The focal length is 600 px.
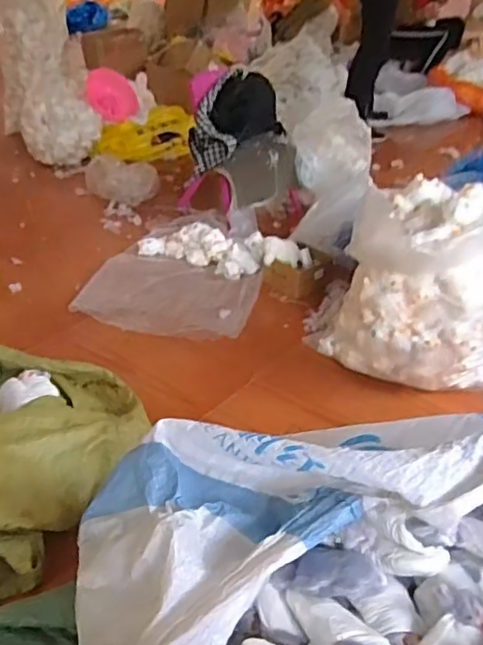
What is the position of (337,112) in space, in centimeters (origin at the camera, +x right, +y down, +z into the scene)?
(36.3, -79.6, 251.2)

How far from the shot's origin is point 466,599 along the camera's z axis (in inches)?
34.13

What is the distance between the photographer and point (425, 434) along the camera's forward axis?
105.1 cm

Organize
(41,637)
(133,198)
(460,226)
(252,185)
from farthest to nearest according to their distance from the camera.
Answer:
(133,198)
(252,185)
(460,226)
(41,637)

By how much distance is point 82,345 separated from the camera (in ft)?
5.703

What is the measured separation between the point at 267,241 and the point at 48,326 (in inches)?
29.05

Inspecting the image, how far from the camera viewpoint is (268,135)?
93.21 inches

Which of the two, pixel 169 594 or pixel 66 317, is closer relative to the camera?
pixel 169 594

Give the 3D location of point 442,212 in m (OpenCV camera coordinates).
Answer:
(0.452, -0.242, 1.457)

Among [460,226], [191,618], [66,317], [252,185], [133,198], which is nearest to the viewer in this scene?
[191,618]

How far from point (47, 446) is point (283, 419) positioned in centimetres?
58.0

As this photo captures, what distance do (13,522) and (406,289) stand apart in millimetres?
1011

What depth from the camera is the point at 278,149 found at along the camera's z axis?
232.4cm

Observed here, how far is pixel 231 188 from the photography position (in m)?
2.253

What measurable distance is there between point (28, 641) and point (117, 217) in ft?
5.832

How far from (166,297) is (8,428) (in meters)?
0.860

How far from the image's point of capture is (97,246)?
2.271 meters

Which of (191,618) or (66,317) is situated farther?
(66,317)

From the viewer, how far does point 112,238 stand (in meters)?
2.336

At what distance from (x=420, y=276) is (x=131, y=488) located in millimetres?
862

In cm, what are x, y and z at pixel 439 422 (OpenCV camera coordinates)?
(33.8, 17.5, 104.4)

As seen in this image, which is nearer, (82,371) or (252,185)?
(82,371)

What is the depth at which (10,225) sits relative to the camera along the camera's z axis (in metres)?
2.388
